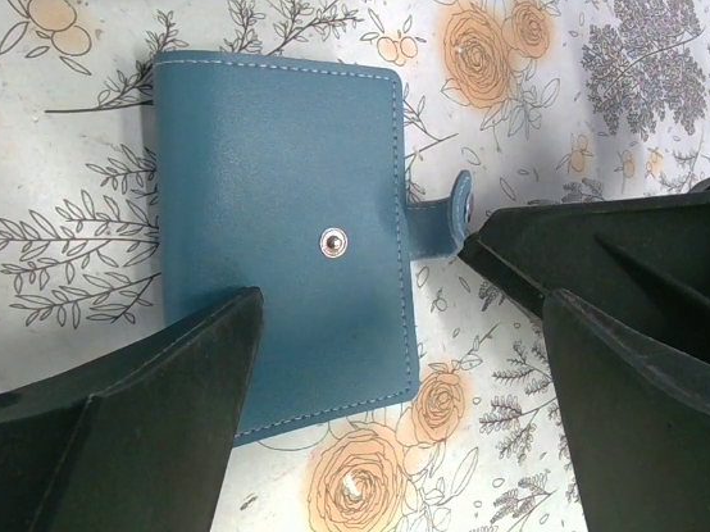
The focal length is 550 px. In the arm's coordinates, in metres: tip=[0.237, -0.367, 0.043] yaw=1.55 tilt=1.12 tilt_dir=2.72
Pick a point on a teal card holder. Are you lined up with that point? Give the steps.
Teal card holder: pixel (274, 218)
Going straight down, the gripper lands at: (361, 297)
Error right in the image ≈ -0.027 m
Error up in the image ≈ 0.021 m
Image right, in the arm's axes = (cos(yaw), sin(yaw)) = (cos(1.55), sin(1.55)) = (0.021, 1.000)
Image up, in the arm's axes = (-sin(yaw), cos(yaw)) = (-1.000, 0.021)
Move = error right × image right + error up × image up = -0.027 × (0.021, 1.000) + 0.021 × (-1.000, 0.021) = (-0.022, -0.027) m
New position = tip + move = (0.237, -0.367) + (-0.022, -0.027) = (0.215, -0.394) m
Length of the move = √((-0.022)² + (-0.027)²) = 0.035 m
Lined up (within 0.02 m)? 0.035 ≥ 0.02, so no
